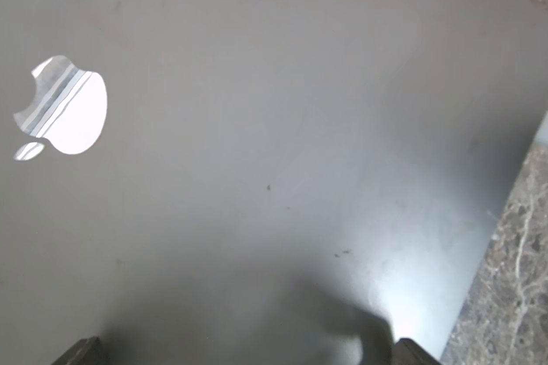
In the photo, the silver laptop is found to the left of the gripper.
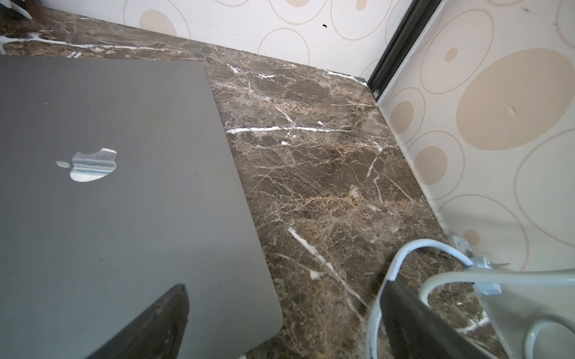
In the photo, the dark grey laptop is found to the left of the gripper.
